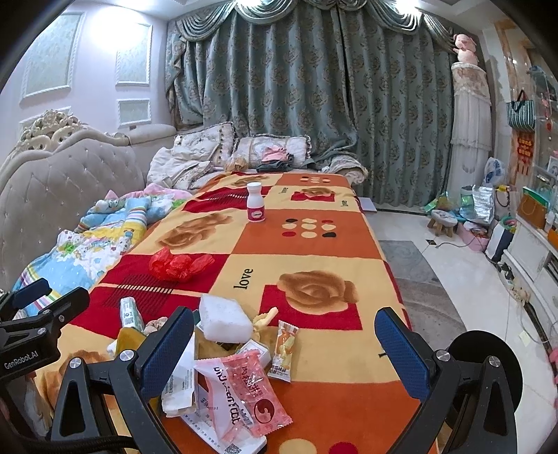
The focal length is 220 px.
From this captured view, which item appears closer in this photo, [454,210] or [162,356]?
[162,356]

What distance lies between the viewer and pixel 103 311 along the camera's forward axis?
29.9 centimetres

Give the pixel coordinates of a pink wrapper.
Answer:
(244, 391)

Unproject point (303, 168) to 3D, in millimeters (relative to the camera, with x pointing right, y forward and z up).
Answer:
(170, 1529, 592)

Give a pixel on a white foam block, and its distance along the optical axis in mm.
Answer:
[225, 320], 235 mm

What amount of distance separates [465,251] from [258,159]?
72.56 inches

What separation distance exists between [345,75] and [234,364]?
2207 mm

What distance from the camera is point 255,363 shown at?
20.5 centimetres

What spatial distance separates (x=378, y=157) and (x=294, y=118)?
90.1 cm

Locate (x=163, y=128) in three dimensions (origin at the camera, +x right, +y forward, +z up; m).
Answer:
(-1.176, 1.673, 1.196)

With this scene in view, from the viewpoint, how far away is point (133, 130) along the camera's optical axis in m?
1.366

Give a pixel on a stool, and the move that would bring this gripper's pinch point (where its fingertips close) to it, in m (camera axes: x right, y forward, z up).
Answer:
[443, 220], offset (1.348, 1.275, 0.266)

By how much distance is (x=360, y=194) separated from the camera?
2.007 metres

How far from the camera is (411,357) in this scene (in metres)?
0.067

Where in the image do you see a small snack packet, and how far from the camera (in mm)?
(284,351), 238 mm

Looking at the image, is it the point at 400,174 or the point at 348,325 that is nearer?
the point at 348,325

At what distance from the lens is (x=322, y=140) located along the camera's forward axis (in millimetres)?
1712

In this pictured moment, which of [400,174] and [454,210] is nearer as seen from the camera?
[454,210]

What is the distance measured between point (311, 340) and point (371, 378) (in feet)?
0.317

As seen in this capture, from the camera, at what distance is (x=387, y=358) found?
233 millimetres

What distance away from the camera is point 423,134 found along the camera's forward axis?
160.9cm
